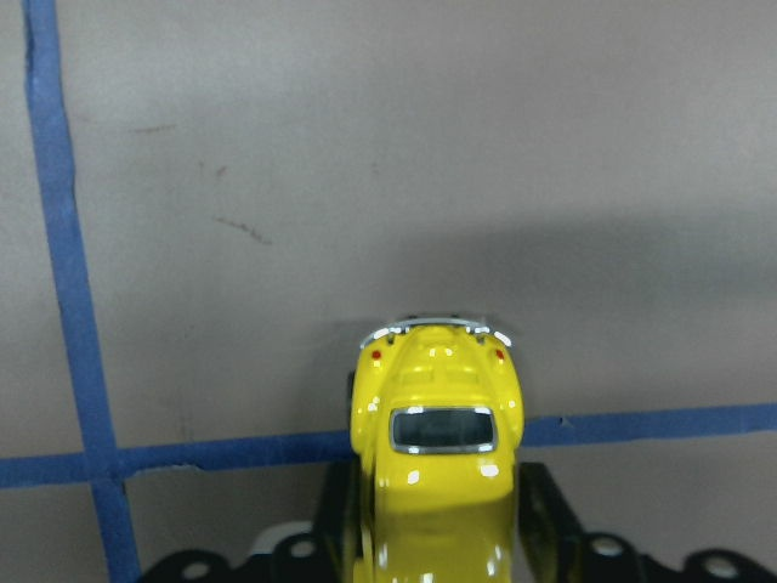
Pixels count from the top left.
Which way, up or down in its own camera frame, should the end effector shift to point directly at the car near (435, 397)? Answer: Up
